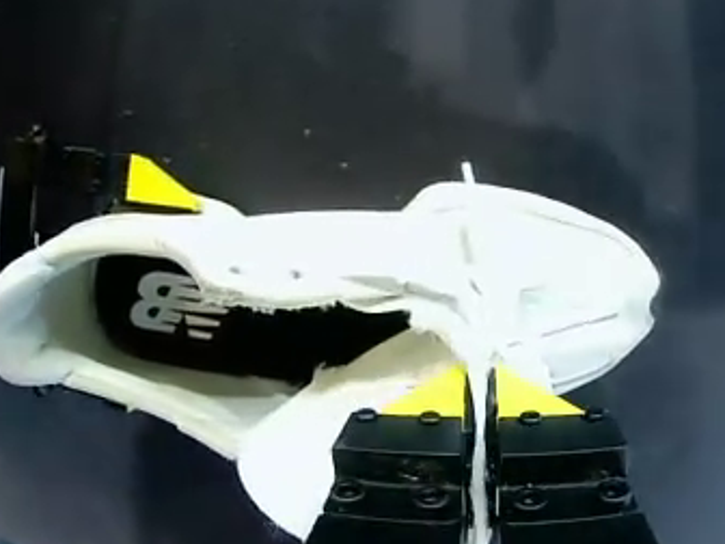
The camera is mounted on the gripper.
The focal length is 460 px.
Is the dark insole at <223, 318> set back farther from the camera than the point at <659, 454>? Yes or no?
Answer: No
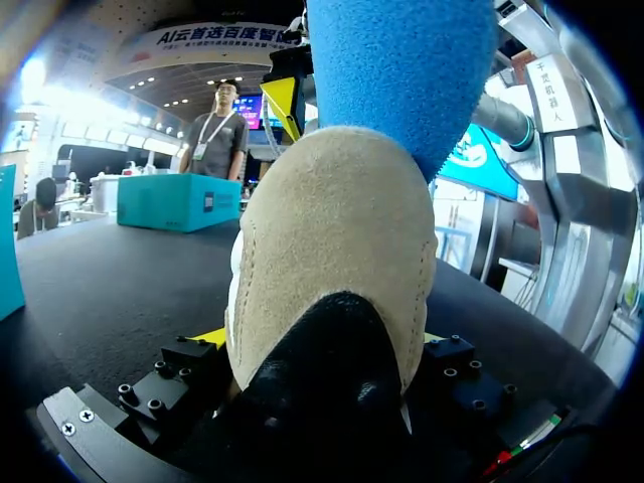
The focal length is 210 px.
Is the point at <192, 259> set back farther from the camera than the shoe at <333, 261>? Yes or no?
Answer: Yes
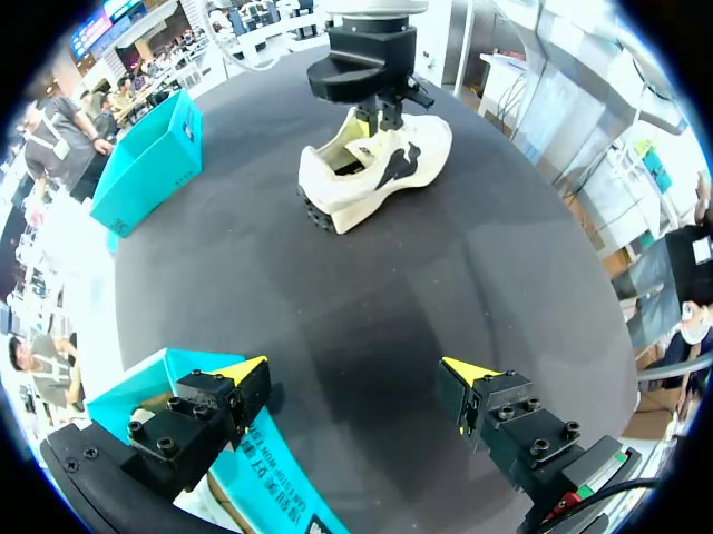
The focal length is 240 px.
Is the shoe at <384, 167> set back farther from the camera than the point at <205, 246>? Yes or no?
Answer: No
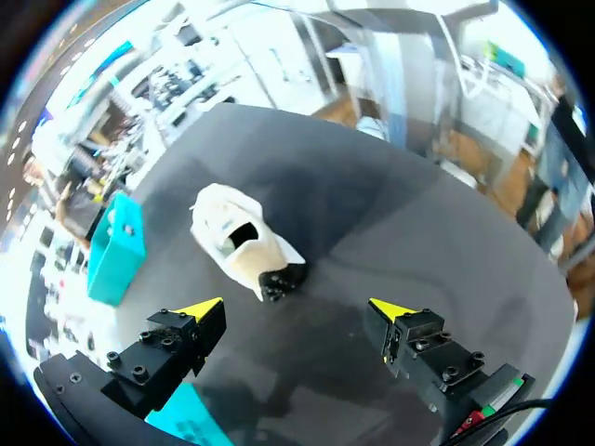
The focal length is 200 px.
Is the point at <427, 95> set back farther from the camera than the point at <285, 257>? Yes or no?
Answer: Yes
